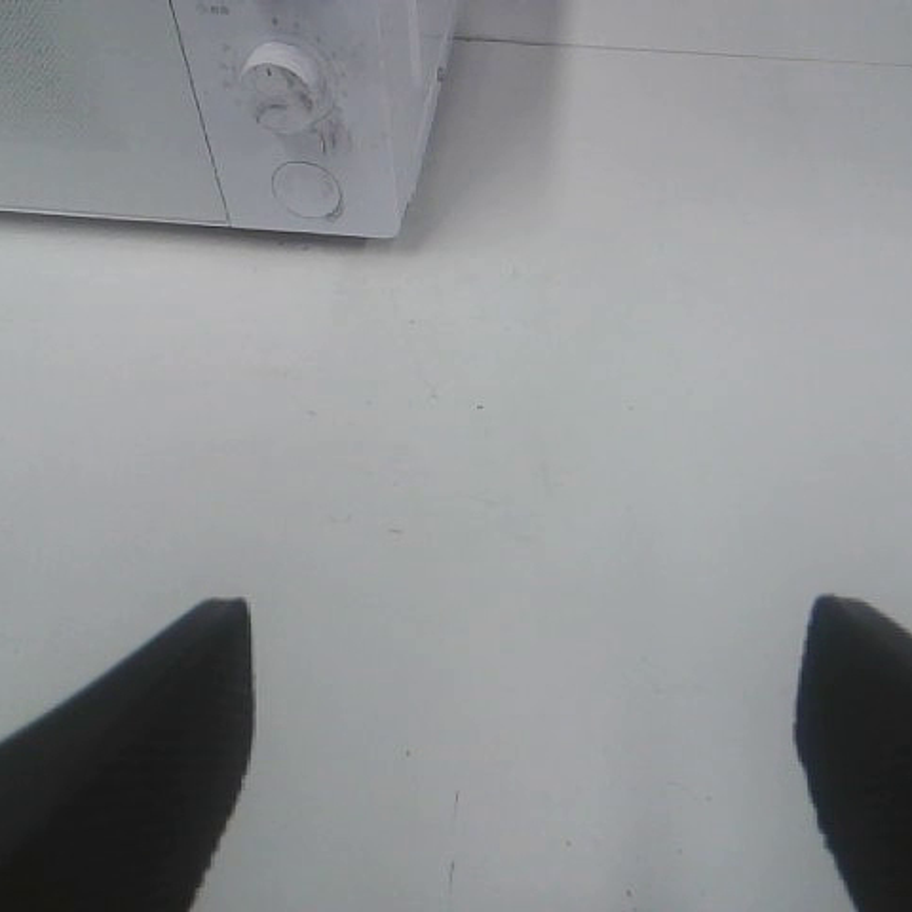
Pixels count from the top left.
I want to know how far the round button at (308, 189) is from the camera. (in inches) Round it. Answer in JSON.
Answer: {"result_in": 20}
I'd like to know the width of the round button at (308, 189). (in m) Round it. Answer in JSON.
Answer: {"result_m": 0.03}
